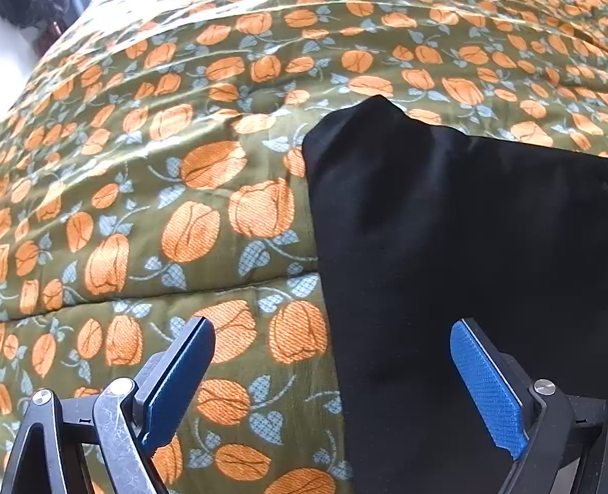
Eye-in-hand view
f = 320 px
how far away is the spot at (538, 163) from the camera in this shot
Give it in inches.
6.6 inches.
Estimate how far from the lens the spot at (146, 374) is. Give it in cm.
8.1 centimetres.
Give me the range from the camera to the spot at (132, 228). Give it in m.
0.218 metres.
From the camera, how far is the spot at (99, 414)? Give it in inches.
2.3 inches.
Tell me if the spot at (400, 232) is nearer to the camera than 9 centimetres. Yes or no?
No.
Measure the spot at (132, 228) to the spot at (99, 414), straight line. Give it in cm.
18.6 centimetres.
